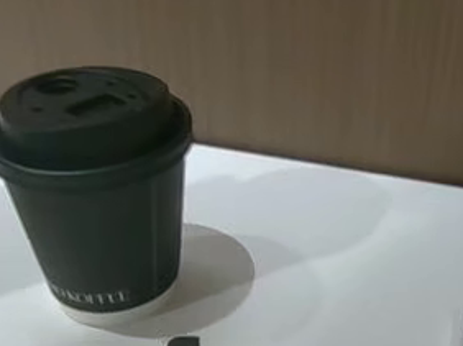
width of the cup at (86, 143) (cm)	7.2
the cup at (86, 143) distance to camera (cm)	25.0
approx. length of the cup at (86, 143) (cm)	12.0
